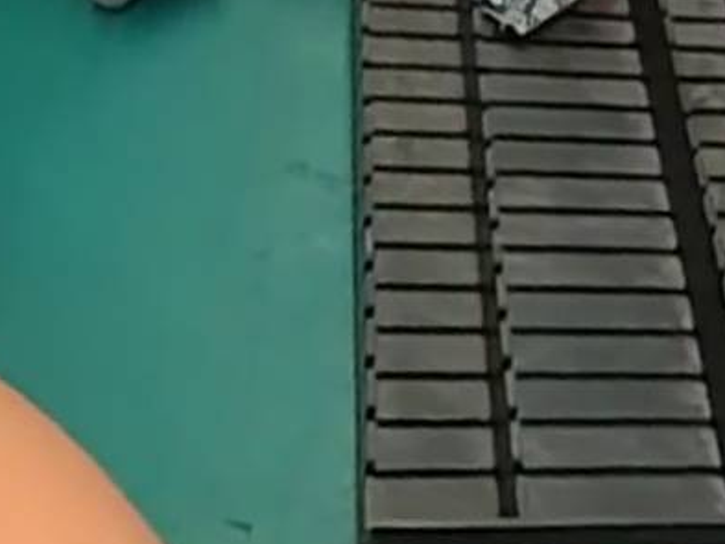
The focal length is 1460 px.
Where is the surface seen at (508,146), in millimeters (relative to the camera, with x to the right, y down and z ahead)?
(46, -39, 455)

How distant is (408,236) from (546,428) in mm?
76

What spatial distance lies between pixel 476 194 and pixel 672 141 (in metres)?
0.069

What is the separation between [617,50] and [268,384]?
0.173 metres

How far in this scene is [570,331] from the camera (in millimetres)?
418

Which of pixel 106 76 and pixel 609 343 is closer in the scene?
pixel 609 343

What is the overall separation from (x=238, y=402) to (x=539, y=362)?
8.4cm

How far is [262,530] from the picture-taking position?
14.83 inches

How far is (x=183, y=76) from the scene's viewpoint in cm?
48.8

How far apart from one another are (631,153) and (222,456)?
0.542 ft

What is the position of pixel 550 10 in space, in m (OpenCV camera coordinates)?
(0.064, -0.090, 0.493)

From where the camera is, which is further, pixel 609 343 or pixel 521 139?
pixel 521 139

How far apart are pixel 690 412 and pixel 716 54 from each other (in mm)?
147

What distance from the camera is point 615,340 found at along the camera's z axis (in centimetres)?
41.5

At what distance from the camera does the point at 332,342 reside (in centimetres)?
41.3

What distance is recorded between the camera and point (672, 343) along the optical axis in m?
0.415

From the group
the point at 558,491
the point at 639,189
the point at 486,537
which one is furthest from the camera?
the point at 639,189

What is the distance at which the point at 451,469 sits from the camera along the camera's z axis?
0.387m

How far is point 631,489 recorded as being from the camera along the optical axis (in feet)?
1.271

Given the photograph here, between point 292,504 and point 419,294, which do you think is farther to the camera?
point 419,294

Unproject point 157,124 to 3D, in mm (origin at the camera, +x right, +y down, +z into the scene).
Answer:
(-66, -48, 479)

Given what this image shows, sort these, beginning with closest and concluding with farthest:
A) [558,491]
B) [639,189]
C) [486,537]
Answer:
[486,537], [558,491], [639,189]

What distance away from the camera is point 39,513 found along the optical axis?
288 millimetres
